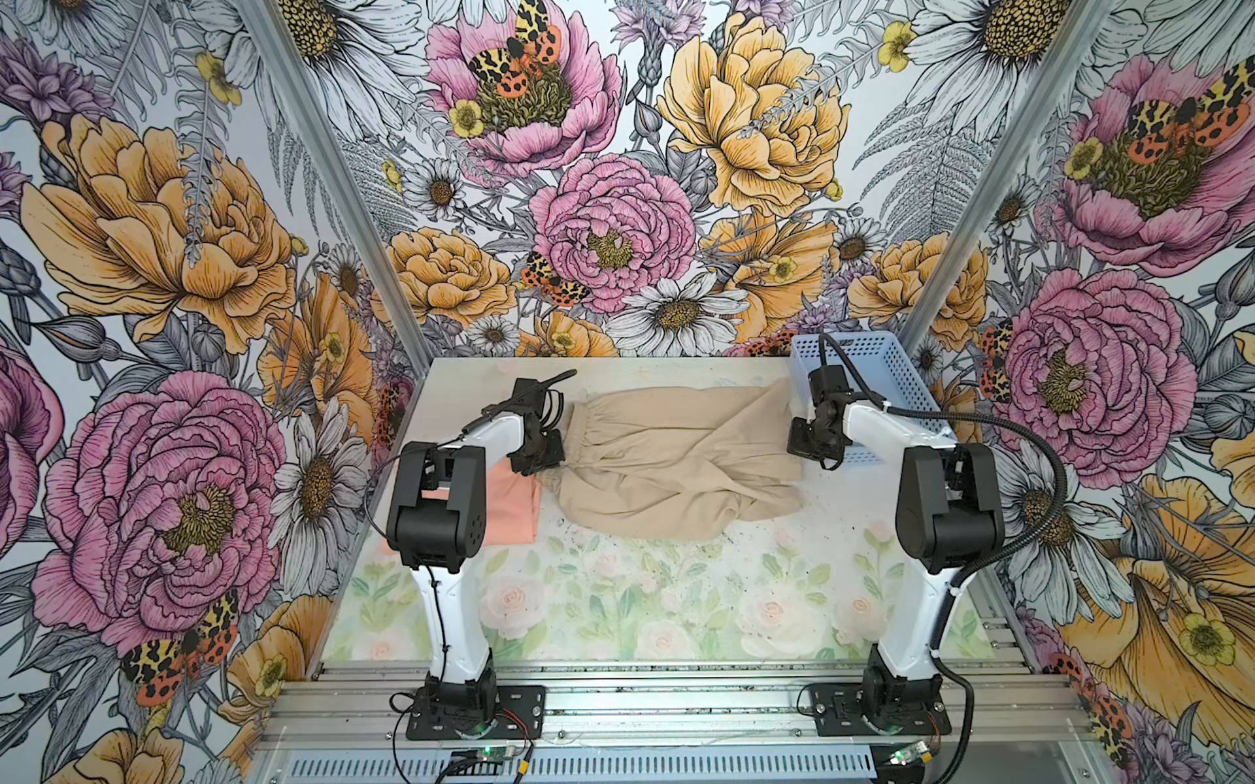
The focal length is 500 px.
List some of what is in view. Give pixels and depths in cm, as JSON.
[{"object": "white vented cable duct", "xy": [584, 766], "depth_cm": 71.8}, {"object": "green circuit board", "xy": [494, 752], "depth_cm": 72.1}, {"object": "aluminium rail frame", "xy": [316, 703], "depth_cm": 80.7}]
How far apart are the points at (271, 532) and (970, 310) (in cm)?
132.2
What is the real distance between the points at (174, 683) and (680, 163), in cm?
105.3
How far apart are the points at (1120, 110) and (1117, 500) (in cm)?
55.2
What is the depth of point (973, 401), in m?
1.006
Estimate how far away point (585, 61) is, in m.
0.791
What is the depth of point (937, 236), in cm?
102.5
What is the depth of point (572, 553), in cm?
92.3
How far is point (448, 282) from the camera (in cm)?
110.5
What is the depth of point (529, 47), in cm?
77.6
